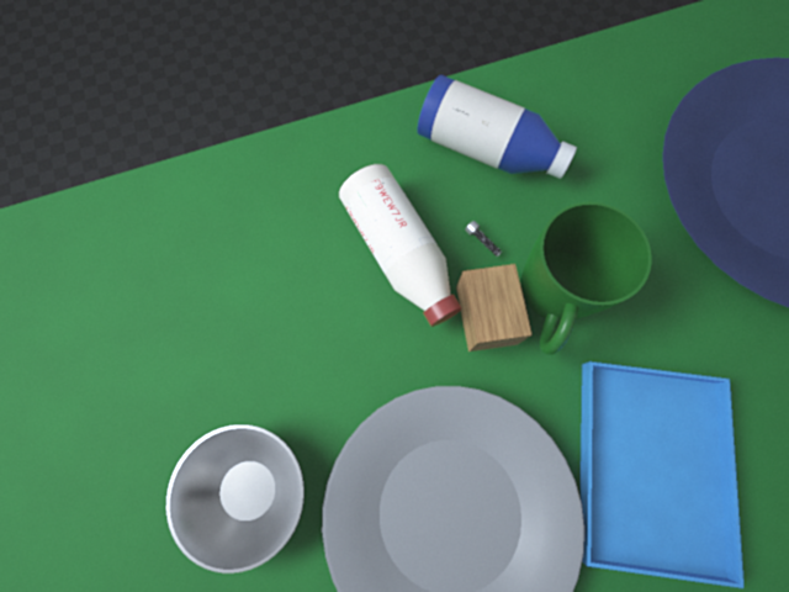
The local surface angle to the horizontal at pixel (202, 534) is 48°.
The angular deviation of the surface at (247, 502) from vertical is 90°.
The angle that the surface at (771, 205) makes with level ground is 0°.
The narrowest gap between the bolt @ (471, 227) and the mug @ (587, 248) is 0.9 inches.
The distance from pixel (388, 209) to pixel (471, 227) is 3.4 inches.
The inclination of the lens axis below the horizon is 74°.
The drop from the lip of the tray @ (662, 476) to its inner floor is 0.5 inches.
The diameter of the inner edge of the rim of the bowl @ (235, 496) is 3.9 inches.
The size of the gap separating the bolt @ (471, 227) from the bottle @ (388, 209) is 1.6 inches.
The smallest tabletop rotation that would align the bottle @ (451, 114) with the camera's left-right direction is 27°.
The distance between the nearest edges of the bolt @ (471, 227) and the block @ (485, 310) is 0.9 inches.
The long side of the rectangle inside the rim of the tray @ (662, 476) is 5.9 inches.
